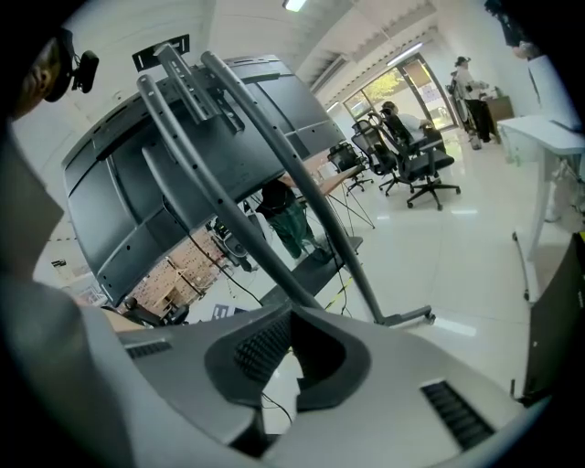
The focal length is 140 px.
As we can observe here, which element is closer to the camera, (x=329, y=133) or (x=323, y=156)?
(x=329, y=133)

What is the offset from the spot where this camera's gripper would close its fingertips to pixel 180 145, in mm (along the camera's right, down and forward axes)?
(-227, -234, 110)

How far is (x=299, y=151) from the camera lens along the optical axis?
462 mm

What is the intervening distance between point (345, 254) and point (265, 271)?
0.876ft

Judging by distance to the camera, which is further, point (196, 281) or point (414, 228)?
point (196, 281)

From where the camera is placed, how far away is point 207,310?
7.536 ft

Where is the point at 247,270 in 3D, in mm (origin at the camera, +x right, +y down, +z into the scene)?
(-936, 819, 2787)

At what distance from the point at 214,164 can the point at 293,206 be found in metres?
1.029

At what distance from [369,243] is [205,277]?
3.937m

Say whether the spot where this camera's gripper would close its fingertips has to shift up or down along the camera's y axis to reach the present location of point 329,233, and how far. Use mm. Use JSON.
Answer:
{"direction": "up", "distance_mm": 46}

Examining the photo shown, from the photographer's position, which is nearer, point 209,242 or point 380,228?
point 380,228

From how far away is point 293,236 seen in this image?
4.840ft

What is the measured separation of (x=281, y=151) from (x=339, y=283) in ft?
4.083

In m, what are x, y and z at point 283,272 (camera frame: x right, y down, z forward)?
(-0.019, 0.102, 0.331)

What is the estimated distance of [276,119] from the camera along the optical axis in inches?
17.33

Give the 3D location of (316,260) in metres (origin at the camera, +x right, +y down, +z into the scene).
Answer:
(0.111, 0.128, 0.601)

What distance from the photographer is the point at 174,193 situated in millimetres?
299

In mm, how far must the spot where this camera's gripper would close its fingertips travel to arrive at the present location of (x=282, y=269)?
227

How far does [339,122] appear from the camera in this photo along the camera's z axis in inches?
165.98

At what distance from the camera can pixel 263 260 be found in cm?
31.3

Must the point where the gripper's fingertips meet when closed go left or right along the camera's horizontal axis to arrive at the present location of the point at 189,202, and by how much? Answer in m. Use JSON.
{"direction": "left", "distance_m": 0.266}

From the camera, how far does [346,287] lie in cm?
113.9

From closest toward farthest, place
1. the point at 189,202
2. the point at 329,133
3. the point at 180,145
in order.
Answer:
the point at 180,145
the point at 189,202
the point at 329,133

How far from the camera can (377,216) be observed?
1.690 meters

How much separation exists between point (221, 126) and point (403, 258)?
4.658 feet

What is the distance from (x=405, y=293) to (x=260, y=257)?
40.10 inches

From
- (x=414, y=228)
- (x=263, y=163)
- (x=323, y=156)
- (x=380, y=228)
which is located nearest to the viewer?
(x=263, y=163)
